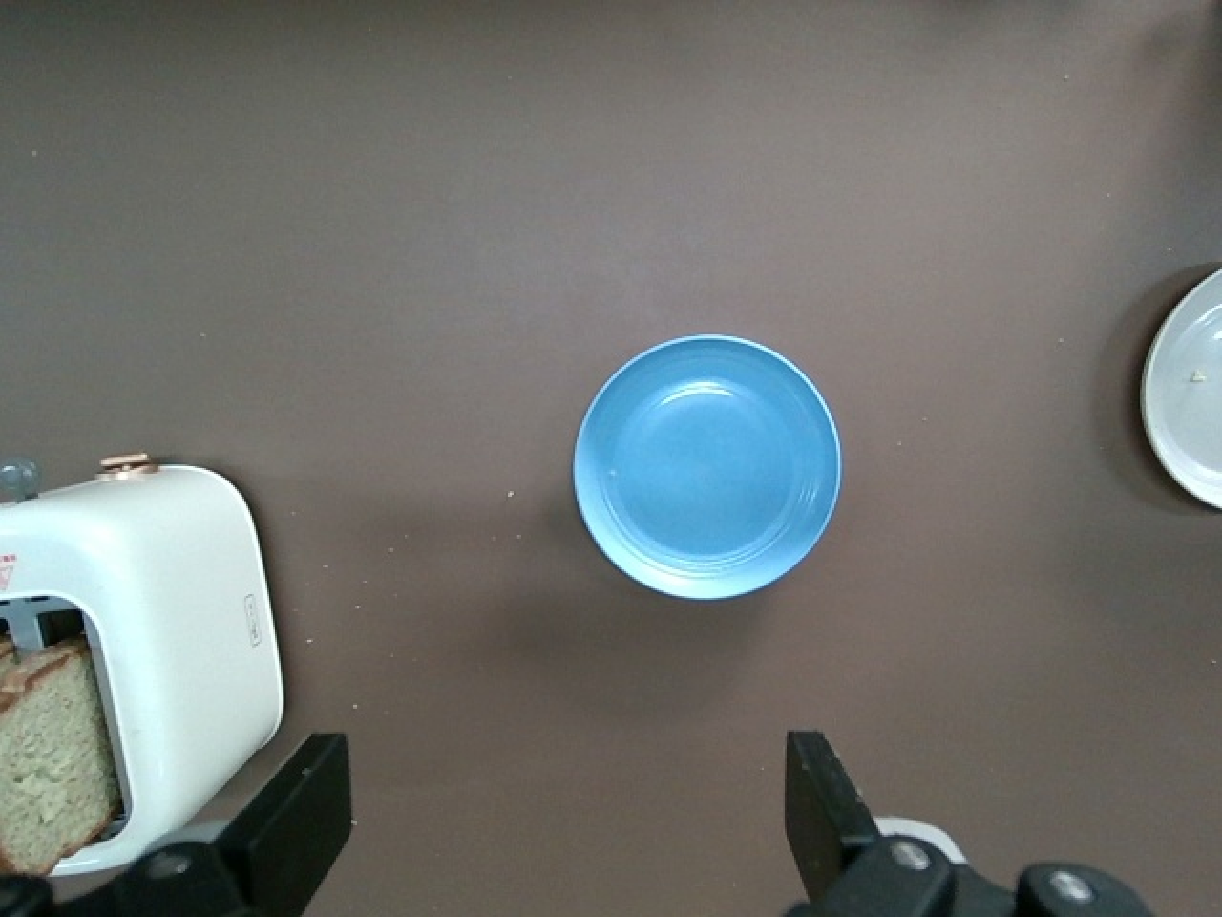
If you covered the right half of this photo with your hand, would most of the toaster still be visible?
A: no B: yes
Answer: B: yes
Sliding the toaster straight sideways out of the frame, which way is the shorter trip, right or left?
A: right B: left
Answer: B: left
